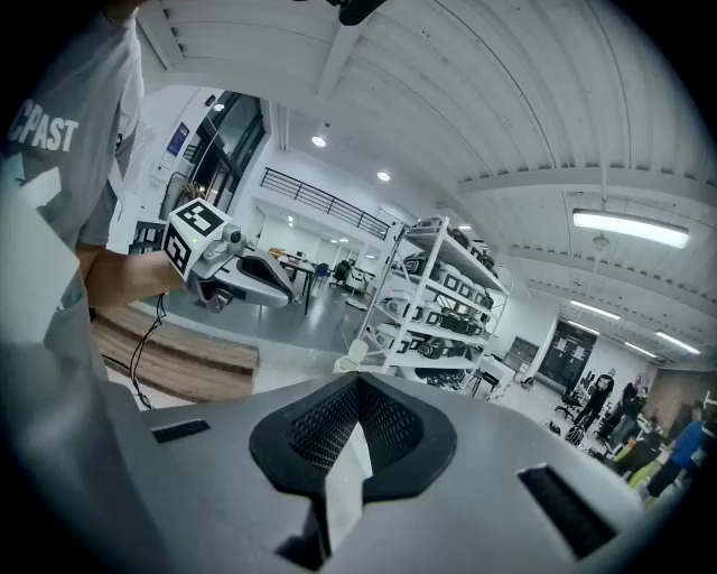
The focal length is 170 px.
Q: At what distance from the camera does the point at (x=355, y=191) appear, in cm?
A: 620.4
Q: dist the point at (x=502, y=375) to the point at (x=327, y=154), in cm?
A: 766.6
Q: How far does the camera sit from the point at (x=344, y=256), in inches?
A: 294.5
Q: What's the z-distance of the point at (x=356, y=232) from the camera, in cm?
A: 666.8
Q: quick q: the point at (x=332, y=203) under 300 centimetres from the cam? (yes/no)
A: no
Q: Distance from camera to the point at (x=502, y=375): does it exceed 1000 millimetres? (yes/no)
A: yes
